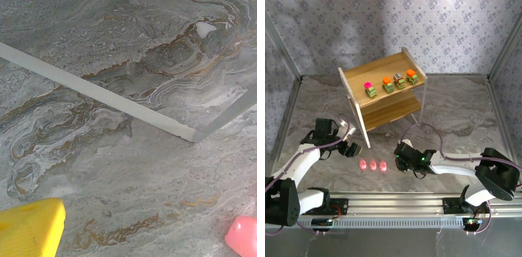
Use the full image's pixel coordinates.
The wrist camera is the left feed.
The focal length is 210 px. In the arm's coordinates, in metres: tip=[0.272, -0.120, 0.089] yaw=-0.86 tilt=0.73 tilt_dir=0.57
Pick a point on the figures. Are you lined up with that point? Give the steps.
Figures: at (249, 236)
Going straight down, the gripper lands at: (150, 198)
Offset right in the picture ≈ 0.068 m
Offset up in the picture ≈ -0.025 m
Picture right, in the arm's axes = (cos(yaw), sin(yaw)) = (cos(-0.86), sin(-0.86)) = (0.652, -0.758)
Picture up, in the arm's axes = (-sin(yaw), cos(yaw)) = (0.758, 0.652)
Move = offset right · picture right + offset up · picture up = 0.068 · (0.652, -0.758) + (-0.025) · (0.758, 0.652) = (0.025, -0.068) m
Goal = tip + move = (0.272, -0.120) + (0.025, -0.068) = (0.297, -0.188) m
Length of the move = √(0.025² + (-0.068)²) = 0.072 m
Lined up (within 0.02 m)? 0.072 ≥ 0.02, so no
